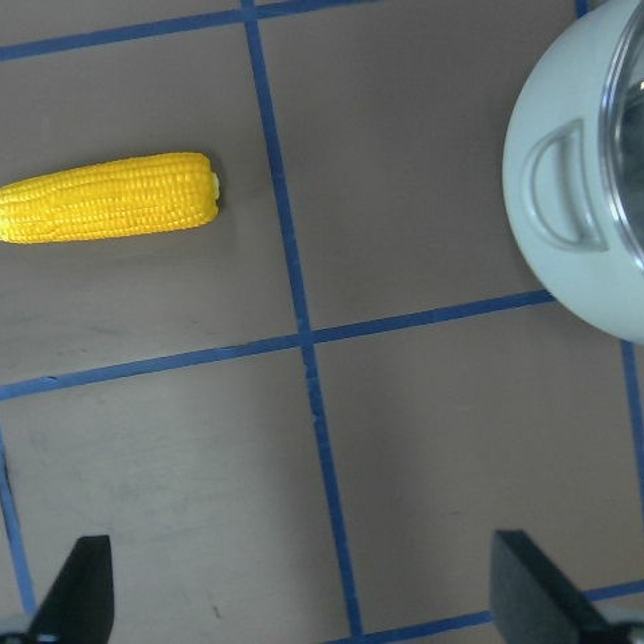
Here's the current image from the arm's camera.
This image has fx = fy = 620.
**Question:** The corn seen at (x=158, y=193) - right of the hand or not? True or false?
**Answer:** False

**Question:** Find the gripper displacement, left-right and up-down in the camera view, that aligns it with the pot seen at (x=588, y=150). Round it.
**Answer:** 7 inches to the right / 5 inches up

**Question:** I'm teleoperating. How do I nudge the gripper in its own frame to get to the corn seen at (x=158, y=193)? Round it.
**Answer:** 3 inches to the left / 5 inches up / 10 inches forward

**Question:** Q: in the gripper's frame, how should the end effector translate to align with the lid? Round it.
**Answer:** 10 inches to the right / 6 inches up

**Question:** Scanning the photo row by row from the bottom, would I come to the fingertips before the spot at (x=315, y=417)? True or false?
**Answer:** True

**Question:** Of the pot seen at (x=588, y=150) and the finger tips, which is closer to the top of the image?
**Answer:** The pot seen at (x=588, y=150)

